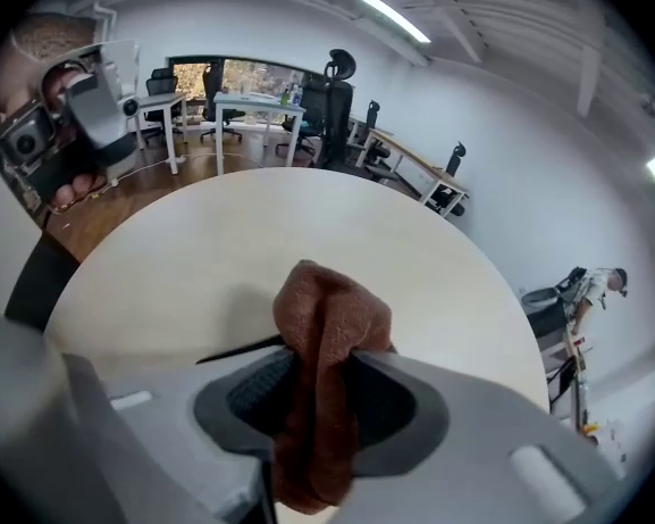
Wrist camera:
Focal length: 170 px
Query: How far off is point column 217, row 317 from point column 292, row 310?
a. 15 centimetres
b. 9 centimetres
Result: b
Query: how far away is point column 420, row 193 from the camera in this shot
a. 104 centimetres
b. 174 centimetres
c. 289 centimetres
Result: c
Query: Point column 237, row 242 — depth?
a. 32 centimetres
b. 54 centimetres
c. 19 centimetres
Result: c
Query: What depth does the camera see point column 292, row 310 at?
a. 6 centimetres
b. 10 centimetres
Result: b
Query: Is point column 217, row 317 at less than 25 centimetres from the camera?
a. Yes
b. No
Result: a
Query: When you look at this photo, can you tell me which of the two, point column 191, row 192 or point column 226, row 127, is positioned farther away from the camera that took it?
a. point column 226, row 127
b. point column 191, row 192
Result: a
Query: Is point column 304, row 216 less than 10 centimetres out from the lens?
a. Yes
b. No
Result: b
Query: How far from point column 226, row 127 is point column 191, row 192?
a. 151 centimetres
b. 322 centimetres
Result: b
